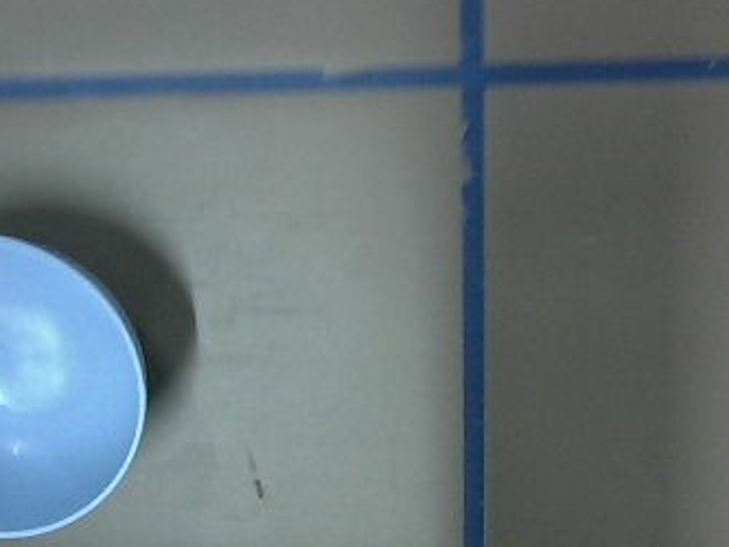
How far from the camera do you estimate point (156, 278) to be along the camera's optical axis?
464 millimetres

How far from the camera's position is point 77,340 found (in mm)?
463

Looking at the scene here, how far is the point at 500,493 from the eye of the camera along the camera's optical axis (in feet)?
1.562

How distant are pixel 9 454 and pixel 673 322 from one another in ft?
1.022

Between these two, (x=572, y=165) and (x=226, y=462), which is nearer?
(x=572, y=165)

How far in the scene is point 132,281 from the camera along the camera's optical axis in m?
0.464

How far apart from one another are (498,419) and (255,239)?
13.9 centimetres

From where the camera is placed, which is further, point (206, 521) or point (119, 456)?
point (206, 521)

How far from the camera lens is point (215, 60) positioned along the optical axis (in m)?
0.445

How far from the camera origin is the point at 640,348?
462 mm

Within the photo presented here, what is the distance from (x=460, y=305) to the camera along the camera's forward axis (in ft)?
1.512

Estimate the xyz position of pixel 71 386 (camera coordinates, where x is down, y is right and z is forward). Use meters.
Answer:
(0.053, -0.137, 0.469)

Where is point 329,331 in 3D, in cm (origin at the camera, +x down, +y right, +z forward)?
(2.7, -1.6, 46.5)

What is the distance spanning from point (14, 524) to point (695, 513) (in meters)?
0.313

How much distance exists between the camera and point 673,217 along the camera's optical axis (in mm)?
452

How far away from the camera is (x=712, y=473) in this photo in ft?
1.547

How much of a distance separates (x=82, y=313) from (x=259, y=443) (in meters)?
0.102

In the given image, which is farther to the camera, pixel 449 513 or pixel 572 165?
pixel 449 513

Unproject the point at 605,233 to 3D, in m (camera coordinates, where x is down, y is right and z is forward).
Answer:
(-0.017, 0.106, 0.454)

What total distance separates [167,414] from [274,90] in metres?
0.158

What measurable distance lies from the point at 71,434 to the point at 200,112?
161 mm
